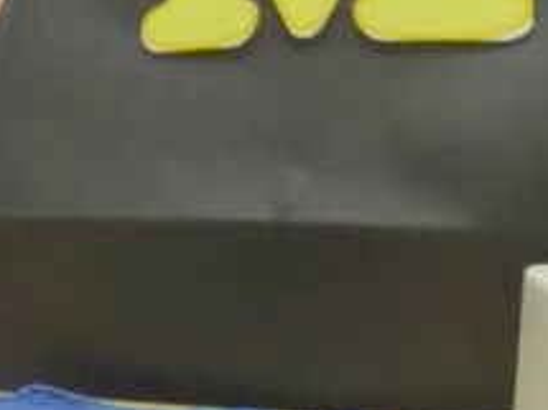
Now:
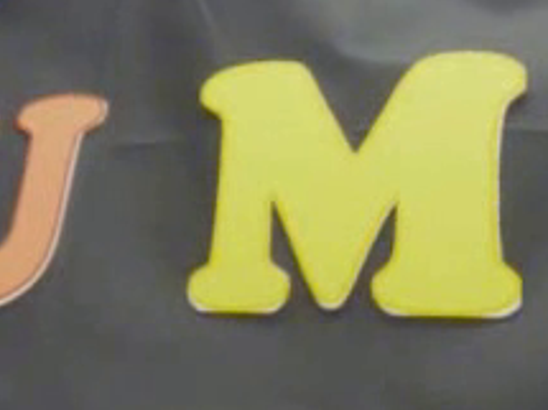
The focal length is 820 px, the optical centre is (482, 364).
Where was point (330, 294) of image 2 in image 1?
[304, 21]
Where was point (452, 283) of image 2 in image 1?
[450, 2]
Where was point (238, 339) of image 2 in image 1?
[198, 82]
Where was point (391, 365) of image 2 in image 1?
[375, 100]
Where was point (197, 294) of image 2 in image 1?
[152, 34]
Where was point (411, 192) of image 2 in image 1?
out of view
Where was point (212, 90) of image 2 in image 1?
out of view
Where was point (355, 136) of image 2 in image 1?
out of view
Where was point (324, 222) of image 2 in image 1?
out of view
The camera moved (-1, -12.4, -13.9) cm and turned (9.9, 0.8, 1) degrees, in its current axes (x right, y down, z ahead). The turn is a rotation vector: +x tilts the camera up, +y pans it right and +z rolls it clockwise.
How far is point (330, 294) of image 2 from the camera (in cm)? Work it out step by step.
Match in image 1: (304, 21)
Lens distortion: too large to triangulate
Estimated depth ≈ 79.9 cm
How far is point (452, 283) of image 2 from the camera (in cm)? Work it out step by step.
Match in image 1: (450, 2)
Lens distortion: too large to triangulate
Estimated depth ≈ 78.4 cm
